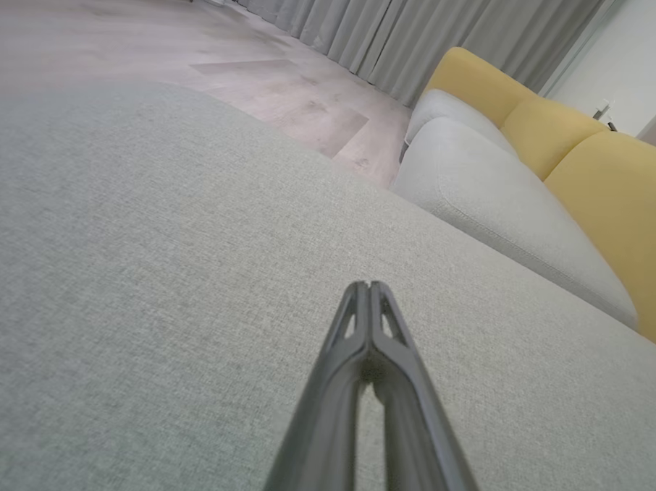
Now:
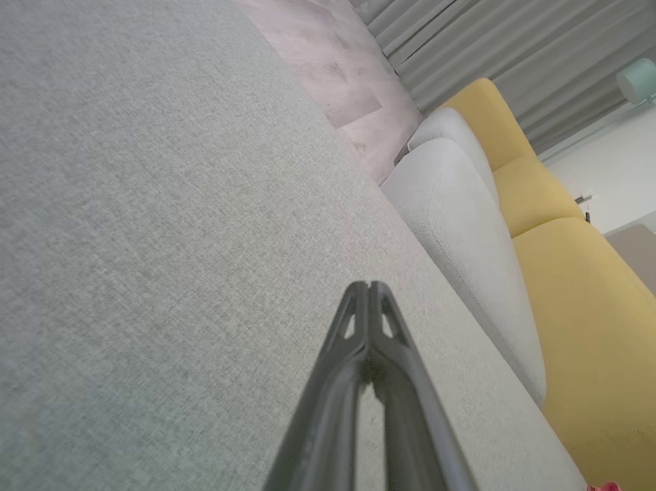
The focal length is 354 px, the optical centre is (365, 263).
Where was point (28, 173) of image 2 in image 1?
[77, 262]
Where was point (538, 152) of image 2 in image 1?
[536, 90]
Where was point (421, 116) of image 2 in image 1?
[408, 110]
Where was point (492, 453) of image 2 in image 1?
[570, 372]
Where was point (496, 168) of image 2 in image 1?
[501, 122]
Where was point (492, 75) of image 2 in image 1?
[458, 42]
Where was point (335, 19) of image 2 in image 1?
[295, 64]
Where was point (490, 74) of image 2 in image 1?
[456, 42]
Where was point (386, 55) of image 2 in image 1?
[354, 72]
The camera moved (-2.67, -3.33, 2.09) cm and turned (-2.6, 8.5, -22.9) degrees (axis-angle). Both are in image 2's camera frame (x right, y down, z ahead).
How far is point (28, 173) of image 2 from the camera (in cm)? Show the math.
In image 1: (77, 262)
Lens distortion: too large to triangulate
Depth ≈ 12.3 cm
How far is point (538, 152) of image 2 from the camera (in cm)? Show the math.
In image 1: (536, 90)
Lens distortion: small
Without the rotation = (536, 90) rotated by (2.6, -8.5, 22.9) degrees = (531, 150)
Disparity in x = 531 − 538 = -7 px, too small to triangulate
Depth ≈ 335.0 cm
